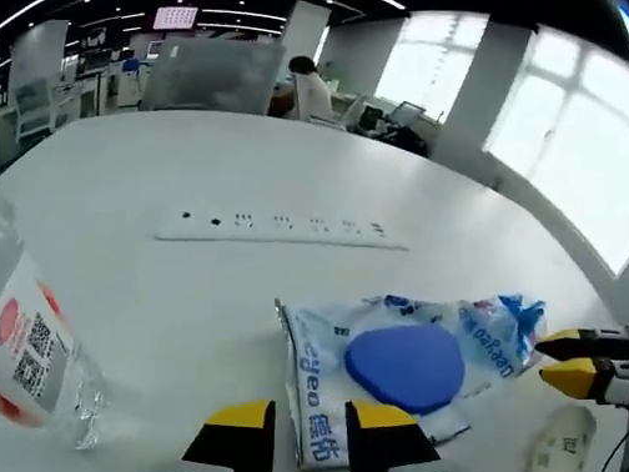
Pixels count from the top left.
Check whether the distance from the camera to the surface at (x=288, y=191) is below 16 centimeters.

No

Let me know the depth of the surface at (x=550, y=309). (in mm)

312 millimeters or so.

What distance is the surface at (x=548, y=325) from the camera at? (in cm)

Approximately 27.5 centimeters.

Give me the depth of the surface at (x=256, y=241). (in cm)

Its depth is about 26.5 centimeters.

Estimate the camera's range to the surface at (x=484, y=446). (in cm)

Roughly 13.0 centimeters.

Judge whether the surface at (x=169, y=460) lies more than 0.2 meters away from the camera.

No

